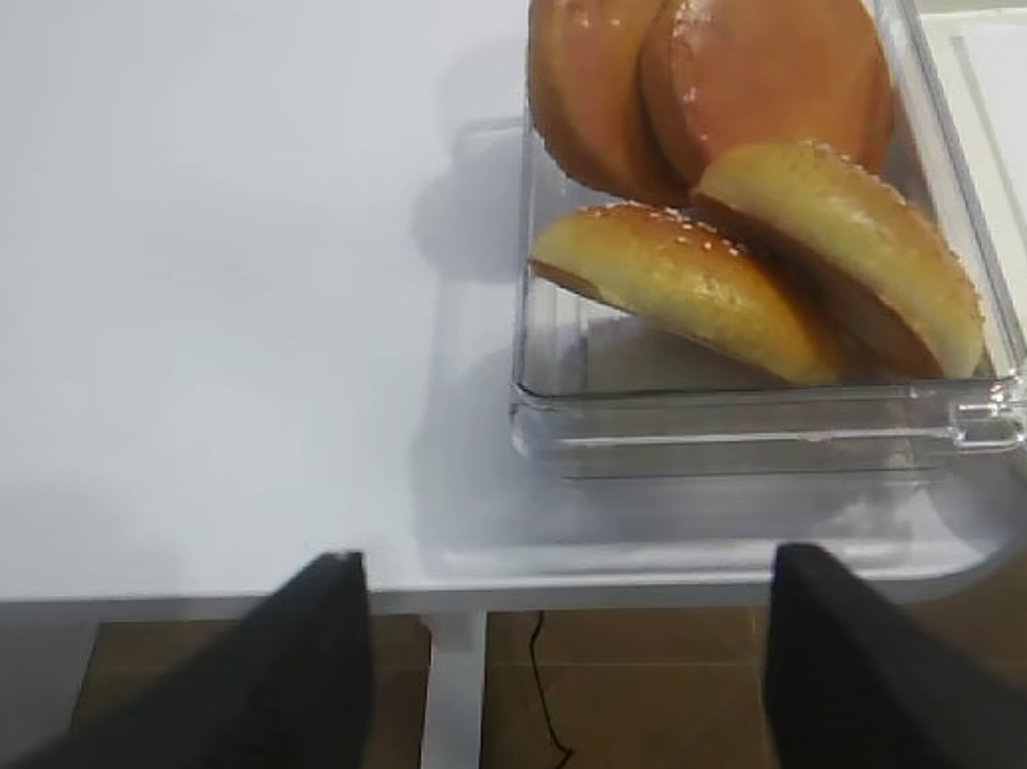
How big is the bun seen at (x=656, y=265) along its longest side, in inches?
about 3.2 inches
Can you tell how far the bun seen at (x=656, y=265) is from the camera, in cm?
about 24.1 centimeters
